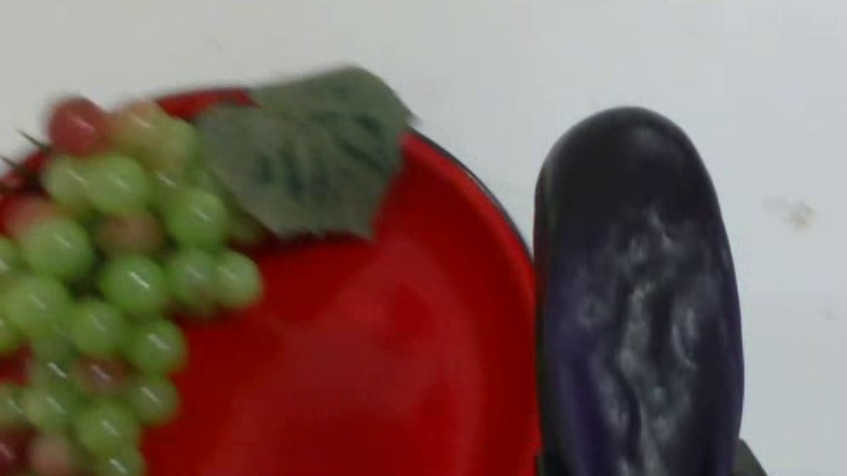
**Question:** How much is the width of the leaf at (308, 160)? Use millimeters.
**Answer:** Roughly 71 mm.

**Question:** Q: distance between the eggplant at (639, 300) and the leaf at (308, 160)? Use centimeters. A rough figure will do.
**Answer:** Roughly 24 cm.

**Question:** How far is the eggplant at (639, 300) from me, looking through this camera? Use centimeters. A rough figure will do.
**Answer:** Roughly 18 cm.

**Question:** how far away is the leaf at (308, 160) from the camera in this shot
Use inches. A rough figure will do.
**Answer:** Roughly 15 in.

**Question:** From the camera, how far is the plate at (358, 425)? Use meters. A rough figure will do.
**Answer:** Roughly 0.41 m.

